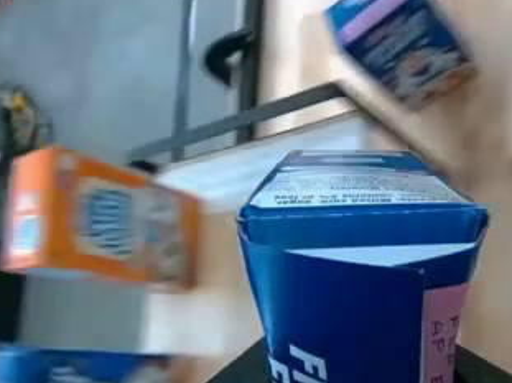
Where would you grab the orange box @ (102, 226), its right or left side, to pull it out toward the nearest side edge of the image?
left
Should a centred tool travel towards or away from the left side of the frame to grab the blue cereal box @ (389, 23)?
away from
